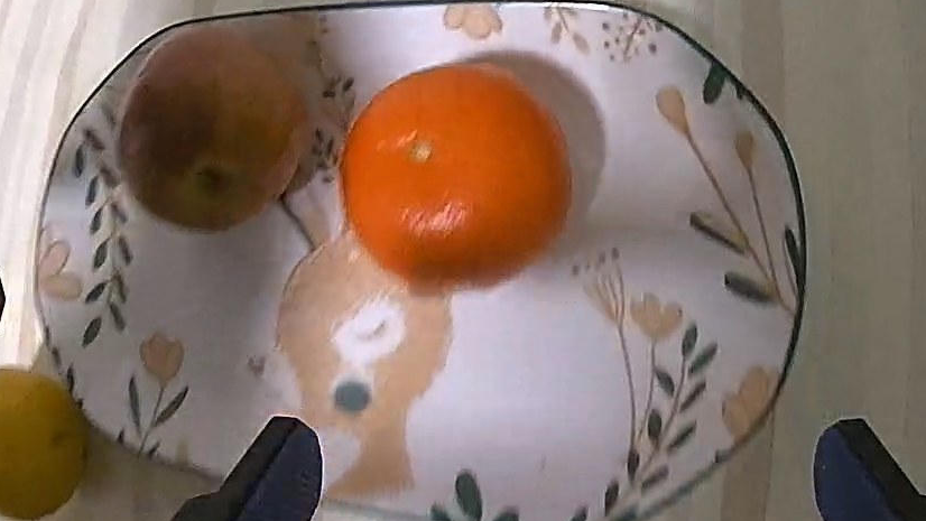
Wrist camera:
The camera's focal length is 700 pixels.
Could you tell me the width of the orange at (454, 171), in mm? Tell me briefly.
61 mm wide.
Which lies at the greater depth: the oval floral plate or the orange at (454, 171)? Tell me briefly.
The oval floral plate, by depth.
